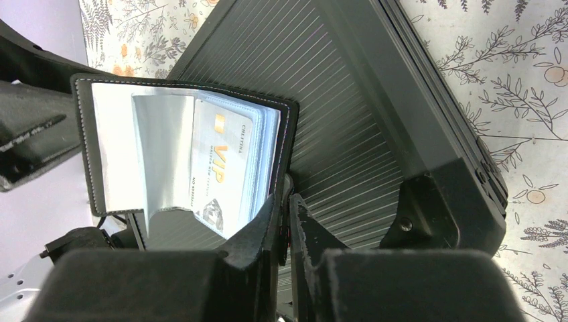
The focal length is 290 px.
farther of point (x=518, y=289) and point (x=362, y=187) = Point (x=518, y=289)
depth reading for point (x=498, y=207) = 13.8 cm
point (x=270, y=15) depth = 16.4 cm
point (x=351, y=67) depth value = 13.8 cm
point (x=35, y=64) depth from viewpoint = 21.5 cm
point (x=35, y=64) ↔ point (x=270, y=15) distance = 18.7 cm
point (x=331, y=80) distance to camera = 14.8 cm
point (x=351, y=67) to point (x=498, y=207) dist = 9.7 cm
